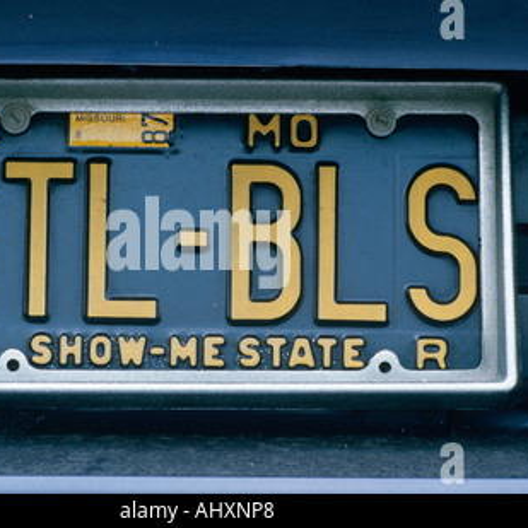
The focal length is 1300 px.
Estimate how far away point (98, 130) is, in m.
0.640
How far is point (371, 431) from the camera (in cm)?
67.1
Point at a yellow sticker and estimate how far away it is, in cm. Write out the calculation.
Pixel: (120, 130)
Edge pixels: (70, 129), (173, 130)
Size in pixels = √((173 − 70)² + (130 − 129)²) = 103 px
Real size ≈ 5.1 cm
Distance from the camera = focal length × real size ÷ size in pixels = 1300 × 5.1 ÷ 103 = 64.4 cm
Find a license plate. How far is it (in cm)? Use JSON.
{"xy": [195, 243], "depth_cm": 63.8}
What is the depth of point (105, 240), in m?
0.634
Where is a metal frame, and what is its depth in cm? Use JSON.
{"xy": [200, 381], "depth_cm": 63.5}
